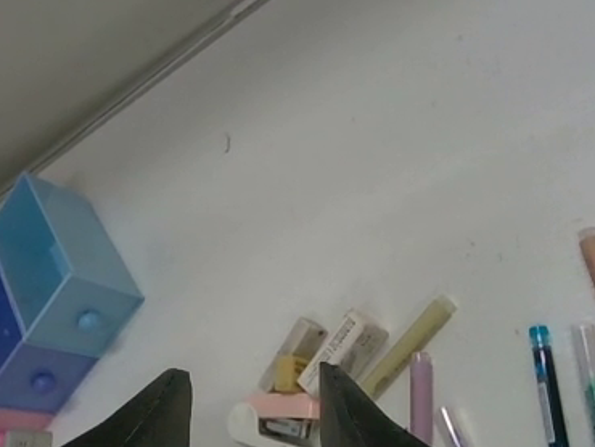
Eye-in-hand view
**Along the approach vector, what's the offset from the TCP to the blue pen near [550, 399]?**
3.1 inches

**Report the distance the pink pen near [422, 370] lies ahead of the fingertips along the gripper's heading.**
4.6 inches

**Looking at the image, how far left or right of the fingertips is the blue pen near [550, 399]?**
5.5 inches right

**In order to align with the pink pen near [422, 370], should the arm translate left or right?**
right

